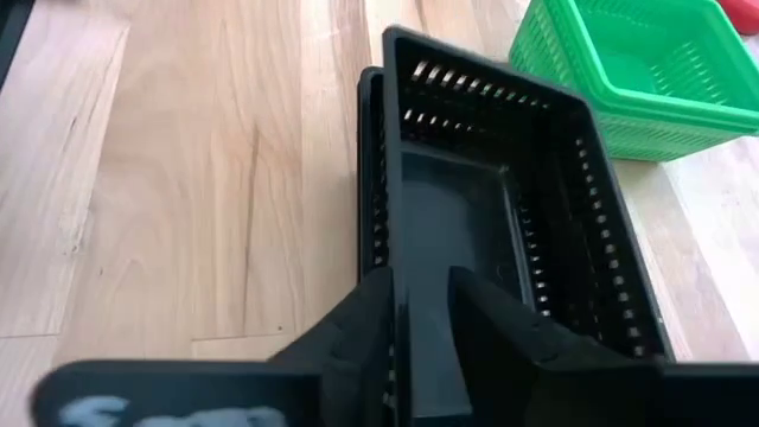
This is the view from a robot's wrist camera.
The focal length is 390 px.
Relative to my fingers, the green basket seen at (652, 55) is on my right.
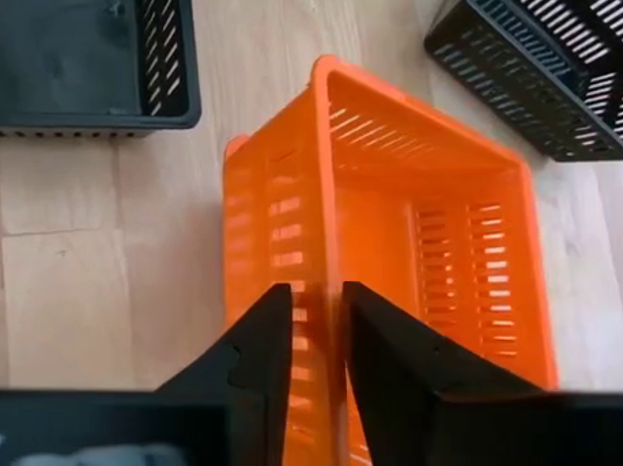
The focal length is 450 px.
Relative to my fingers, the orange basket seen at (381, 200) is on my right.
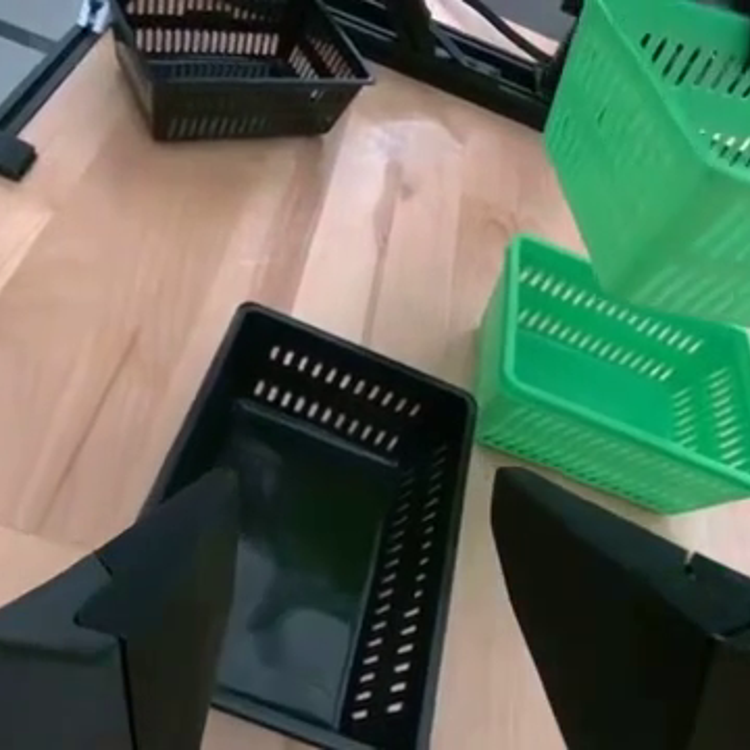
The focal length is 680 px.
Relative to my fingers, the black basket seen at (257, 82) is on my left.
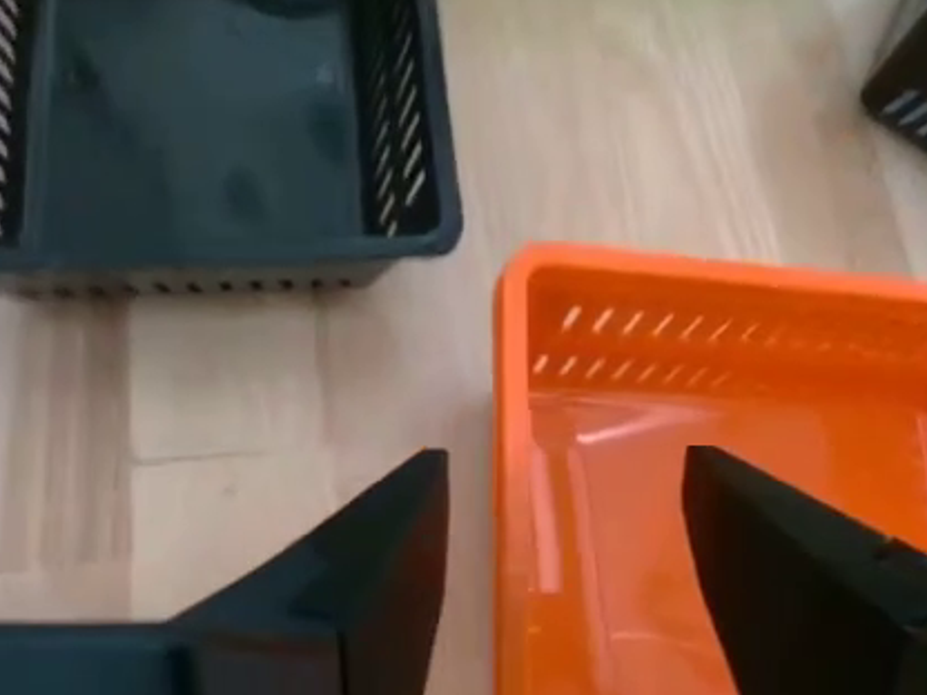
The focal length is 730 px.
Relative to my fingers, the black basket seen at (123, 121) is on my left.
